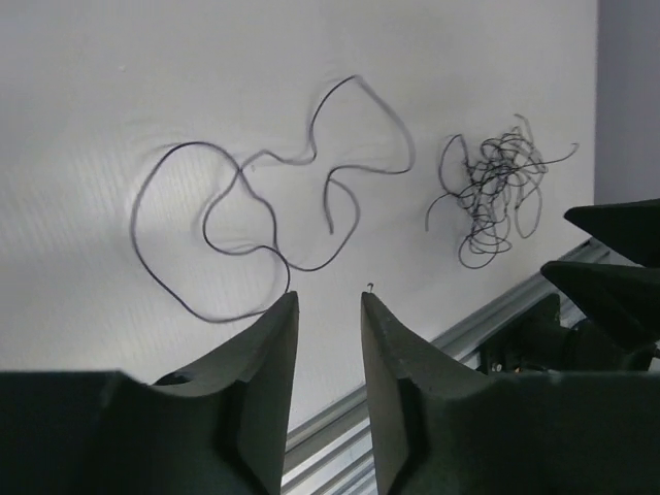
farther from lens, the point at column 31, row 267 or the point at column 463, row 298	the point at column 463, row 298
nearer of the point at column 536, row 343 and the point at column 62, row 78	the point at column 62, row 78
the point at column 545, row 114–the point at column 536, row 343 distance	31.2 cm
